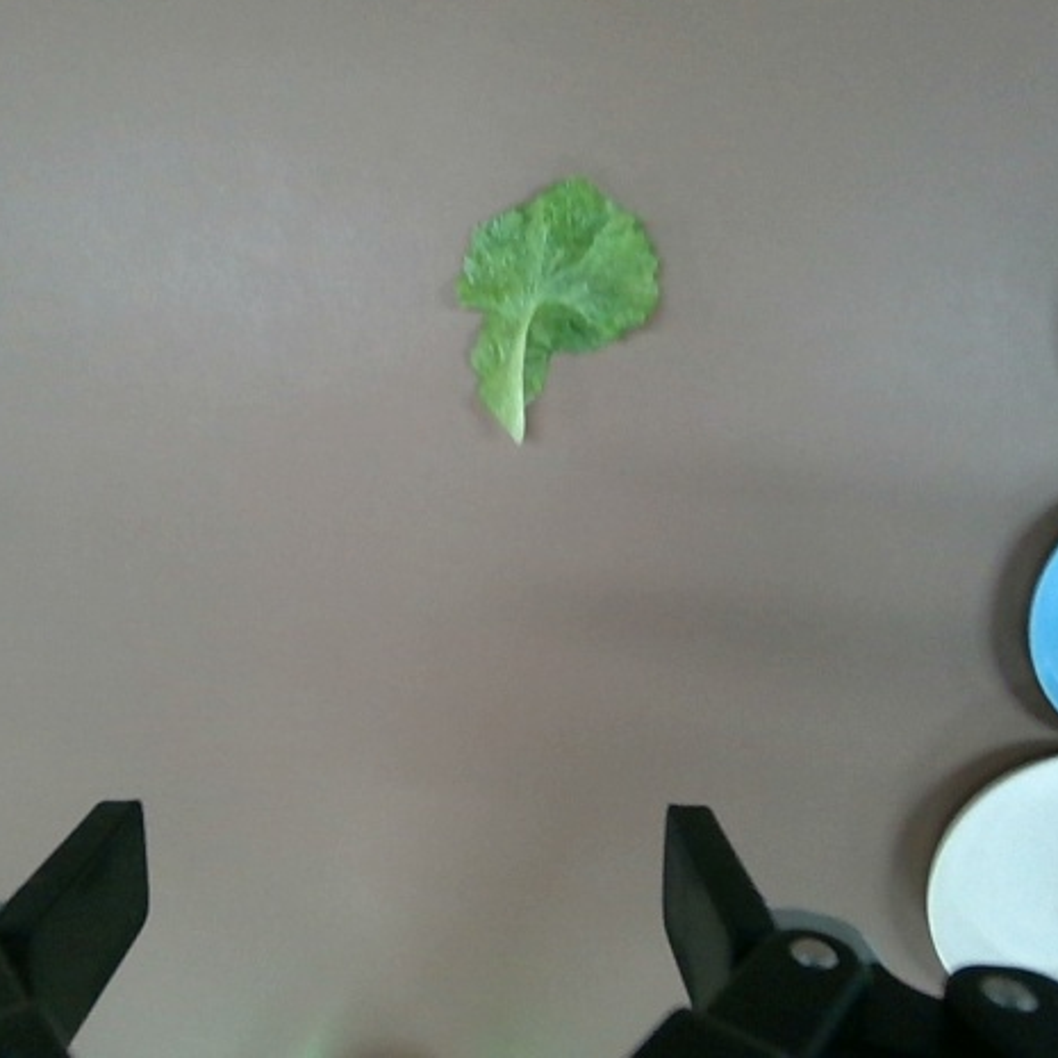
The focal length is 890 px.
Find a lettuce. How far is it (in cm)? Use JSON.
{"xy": [560, 271], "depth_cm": 58.1}
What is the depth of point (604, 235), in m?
0.58
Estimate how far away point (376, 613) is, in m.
0.65
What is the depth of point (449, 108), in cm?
57.9
